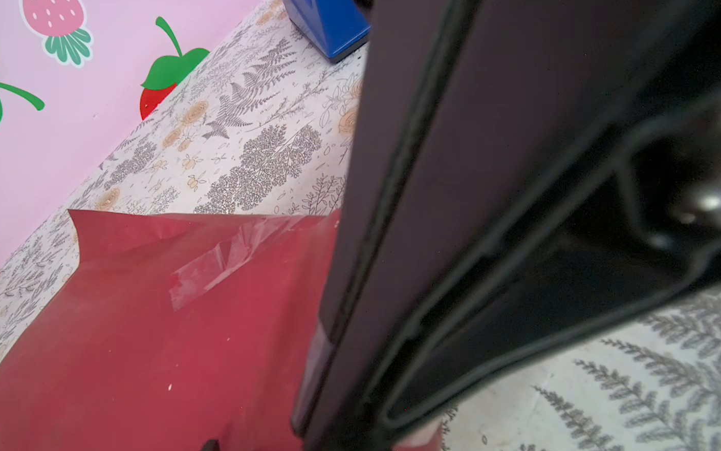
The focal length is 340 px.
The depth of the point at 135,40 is 462mm.
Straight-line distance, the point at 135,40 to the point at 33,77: 138mm.
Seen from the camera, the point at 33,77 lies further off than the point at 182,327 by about 276mm.
